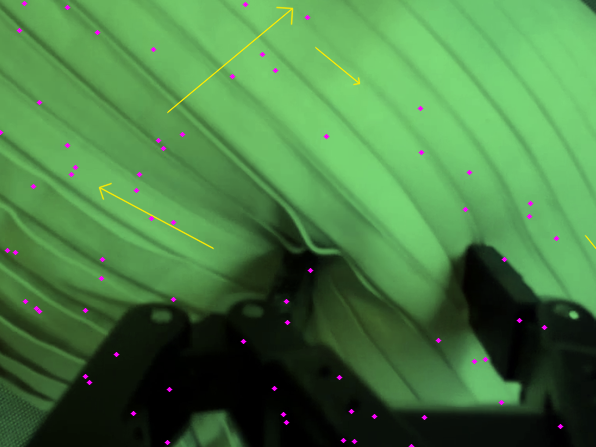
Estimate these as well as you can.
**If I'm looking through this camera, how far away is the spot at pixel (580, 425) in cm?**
8.4

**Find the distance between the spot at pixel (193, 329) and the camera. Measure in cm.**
11.8

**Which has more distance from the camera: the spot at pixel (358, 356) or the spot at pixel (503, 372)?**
spot at pixel (358, 356)

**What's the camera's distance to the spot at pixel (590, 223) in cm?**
18.2

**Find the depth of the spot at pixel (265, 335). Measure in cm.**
11.5

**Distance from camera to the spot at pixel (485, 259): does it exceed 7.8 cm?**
yes

